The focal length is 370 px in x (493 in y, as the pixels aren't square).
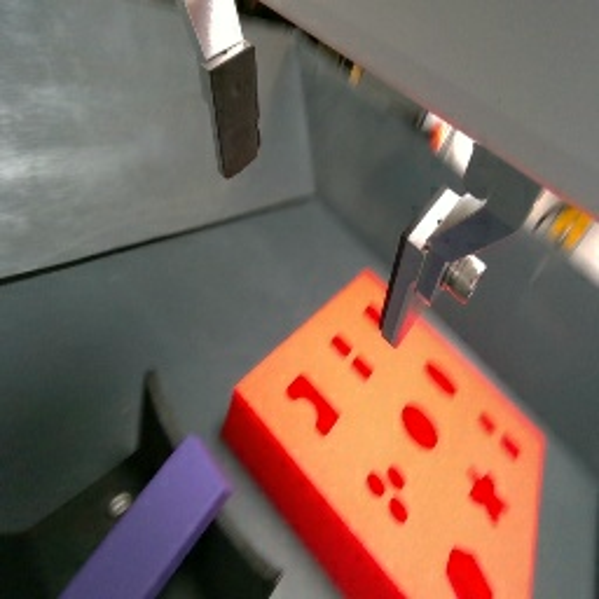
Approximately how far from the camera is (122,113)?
392 millimetres

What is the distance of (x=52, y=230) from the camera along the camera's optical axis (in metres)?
0.34

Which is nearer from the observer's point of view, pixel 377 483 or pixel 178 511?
pixel 178 511

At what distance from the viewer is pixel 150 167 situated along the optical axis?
411mm

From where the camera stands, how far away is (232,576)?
208mm

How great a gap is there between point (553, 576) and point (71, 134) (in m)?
0.56

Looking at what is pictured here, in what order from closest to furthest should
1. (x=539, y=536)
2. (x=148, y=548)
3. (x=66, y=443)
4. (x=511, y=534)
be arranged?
(x=148, y=548) → (x=66, y=443) → (x=511, y=534) → (x=539, y=536)

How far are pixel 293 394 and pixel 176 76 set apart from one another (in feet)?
1.09

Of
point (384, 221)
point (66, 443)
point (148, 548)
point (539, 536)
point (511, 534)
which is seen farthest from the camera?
point (384, 221)

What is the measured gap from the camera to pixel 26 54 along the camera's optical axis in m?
0.33

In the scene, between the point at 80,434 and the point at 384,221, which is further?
the point at 384,221

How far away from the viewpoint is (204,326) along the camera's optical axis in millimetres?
369

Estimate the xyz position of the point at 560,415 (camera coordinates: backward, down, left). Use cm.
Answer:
(-46.0, 11.1, -34.1)

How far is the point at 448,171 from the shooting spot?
510 mm

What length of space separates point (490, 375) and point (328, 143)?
361 millimetres

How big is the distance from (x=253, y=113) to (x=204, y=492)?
144mm

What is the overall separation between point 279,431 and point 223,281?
0.19m

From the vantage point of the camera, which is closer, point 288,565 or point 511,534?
point 288,565

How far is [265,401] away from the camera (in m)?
0.28

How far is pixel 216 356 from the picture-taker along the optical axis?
1.152ft

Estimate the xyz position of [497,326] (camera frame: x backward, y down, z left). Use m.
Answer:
(-0.490, 0.027, -0.276)

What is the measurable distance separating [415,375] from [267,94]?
388 mm

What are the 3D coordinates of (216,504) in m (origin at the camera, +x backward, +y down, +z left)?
(-0.194, 0.082, 0.041)
